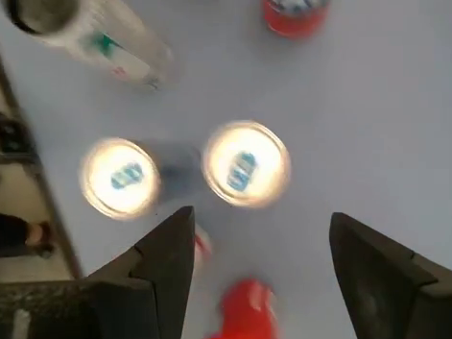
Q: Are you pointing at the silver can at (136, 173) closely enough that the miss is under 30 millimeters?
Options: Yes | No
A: No
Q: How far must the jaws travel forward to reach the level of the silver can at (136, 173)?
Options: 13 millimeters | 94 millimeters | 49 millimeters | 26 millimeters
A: 94 millimeters
